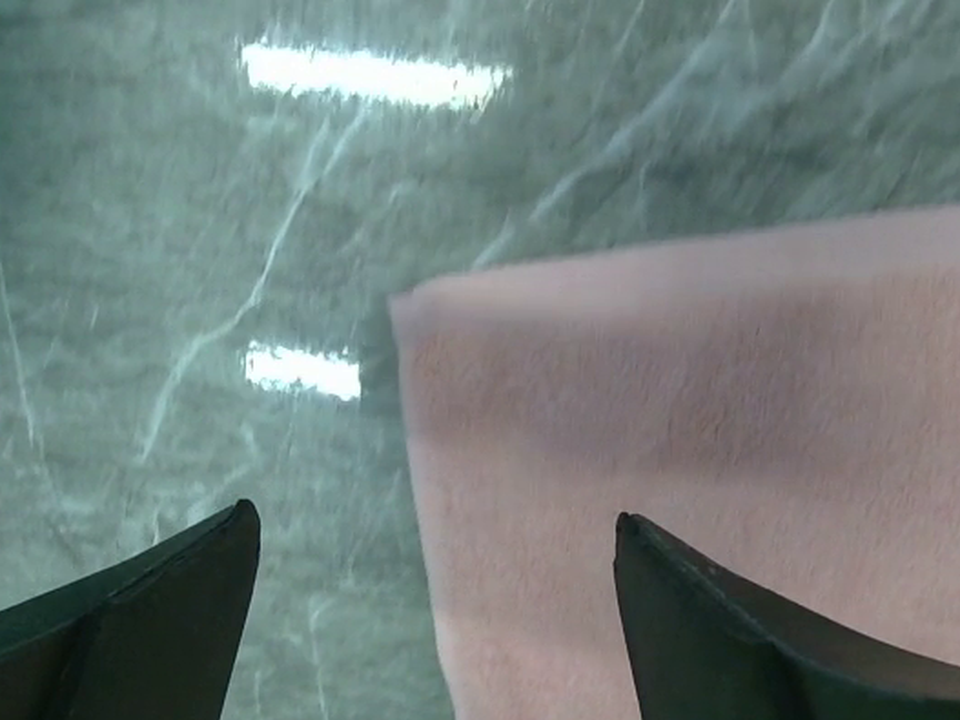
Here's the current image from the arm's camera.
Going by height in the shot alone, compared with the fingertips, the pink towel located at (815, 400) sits higher.
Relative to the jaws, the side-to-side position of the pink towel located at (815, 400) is 10 cm right.
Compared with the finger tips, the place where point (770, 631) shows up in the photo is lower.
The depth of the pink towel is 18 cm.
